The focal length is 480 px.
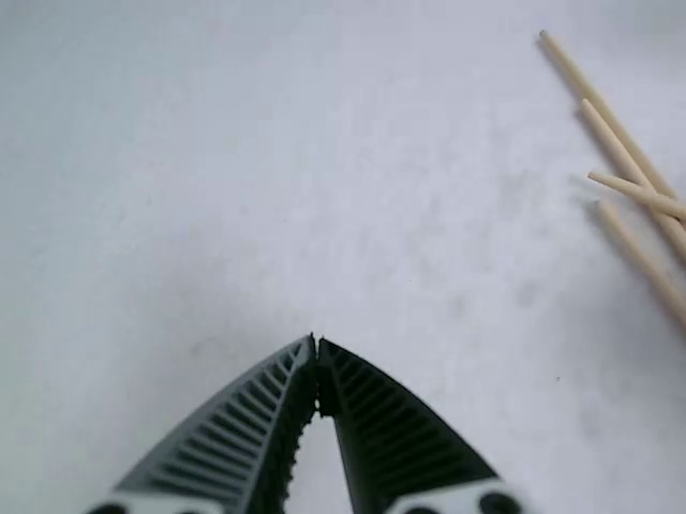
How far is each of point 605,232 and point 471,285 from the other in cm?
5.6

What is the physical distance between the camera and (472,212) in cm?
21.0

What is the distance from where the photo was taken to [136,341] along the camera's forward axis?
0.735 feet

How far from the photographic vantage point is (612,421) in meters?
0.165

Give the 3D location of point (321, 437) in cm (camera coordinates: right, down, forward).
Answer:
(-0.9, 6.9, 18.6)

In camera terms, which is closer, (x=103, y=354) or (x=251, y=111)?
(x=103, y=354)

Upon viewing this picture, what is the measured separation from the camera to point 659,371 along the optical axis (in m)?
0.168

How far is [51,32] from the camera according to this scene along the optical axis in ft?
1.146

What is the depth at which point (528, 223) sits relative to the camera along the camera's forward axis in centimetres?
20.2

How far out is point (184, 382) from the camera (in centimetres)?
20.9

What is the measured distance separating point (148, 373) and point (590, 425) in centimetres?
17.8

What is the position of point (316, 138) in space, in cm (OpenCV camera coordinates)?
(-1.4, -6.1, 24.8)

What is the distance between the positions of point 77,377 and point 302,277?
11.4 cm

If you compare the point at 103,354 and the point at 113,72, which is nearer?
the point at 103,354

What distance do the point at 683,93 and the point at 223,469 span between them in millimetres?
234

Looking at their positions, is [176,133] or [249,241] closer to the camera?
[249,241]

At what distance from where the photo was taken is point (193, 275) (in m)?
0.232

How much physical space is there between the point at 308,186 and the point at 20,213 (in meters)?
0.173

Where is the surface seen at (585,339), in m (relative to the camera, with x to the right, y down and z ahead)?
(0.088, 0.030, 0.178)

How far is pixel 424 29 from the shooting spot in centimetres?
26.1

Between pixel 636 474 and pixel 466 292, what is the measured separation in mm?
82
